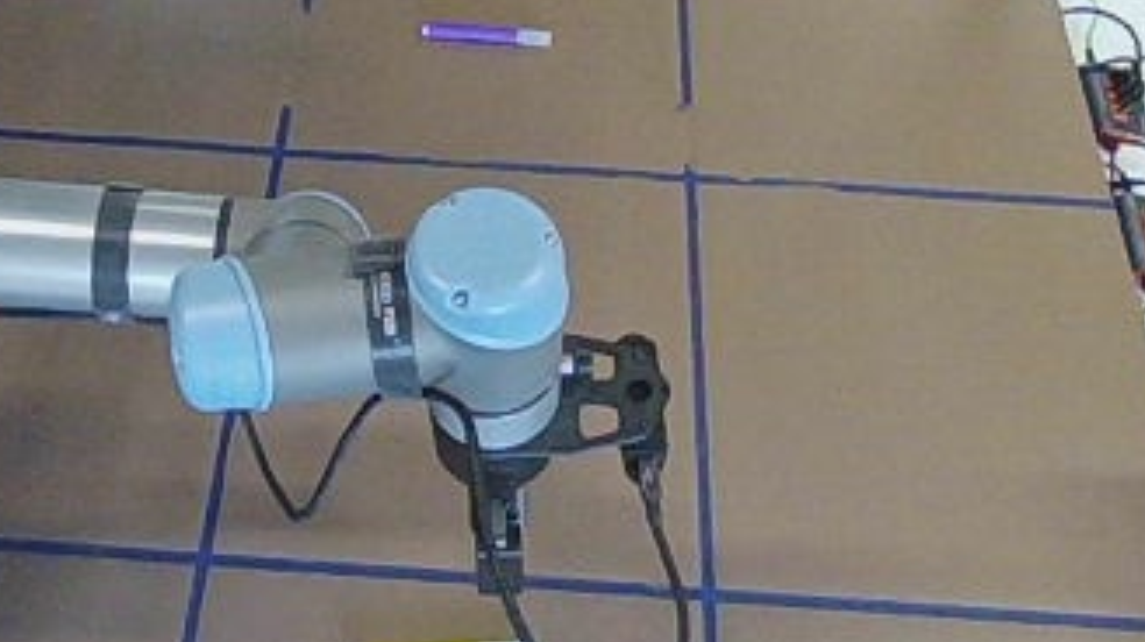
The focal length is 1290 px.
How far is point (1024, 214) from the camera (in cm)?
121.5
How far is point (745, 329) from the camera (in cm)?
114.6
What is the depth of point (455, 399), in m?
0.637
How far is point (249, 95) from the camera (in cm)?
129.8
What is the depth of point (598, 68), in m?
1.315
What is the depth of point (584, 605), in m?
1.002
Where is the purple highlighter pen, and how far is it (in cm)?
(521, 36), 134.0 cm
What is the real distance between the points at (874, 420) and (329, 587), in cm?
47.6
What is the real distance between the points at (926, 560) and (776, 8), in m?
0.599
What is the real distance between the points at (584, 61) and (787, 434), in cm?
43.8
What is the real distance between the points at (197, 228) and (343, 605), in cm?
40.0
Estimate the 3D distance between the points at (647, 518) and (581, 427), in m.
0.363
